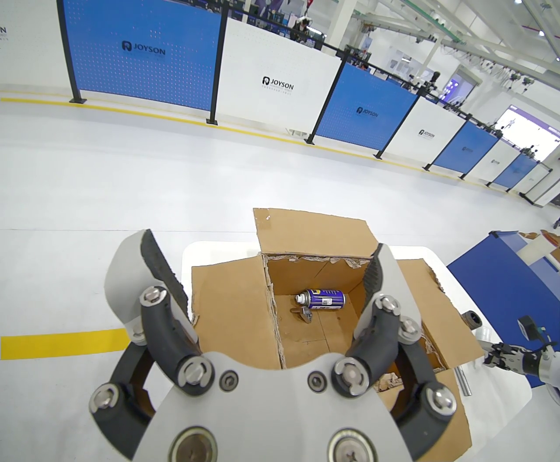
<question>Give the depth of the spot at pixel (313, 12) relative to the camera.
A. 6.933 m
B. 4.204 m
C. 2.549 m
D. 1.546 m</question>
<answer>B</answer>
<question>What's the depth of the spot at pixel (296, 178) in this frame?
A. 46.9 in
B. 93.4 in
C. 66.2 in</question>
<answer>B</answer>
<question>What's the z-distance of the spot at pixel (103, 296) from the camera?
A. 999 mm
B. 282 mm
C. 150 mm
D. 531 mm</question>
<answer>A</answer>
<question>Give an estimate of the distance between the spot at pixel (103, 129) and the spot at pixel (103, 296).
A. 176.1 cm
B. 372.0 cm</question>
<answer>A</answer>
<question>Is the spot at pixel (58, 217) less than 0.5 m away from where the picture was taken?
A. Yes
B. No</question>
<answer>B</answer>
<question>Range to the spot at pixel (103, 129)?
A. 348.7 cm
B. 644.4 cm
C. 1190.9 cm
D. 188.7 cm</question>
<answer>D</answer>
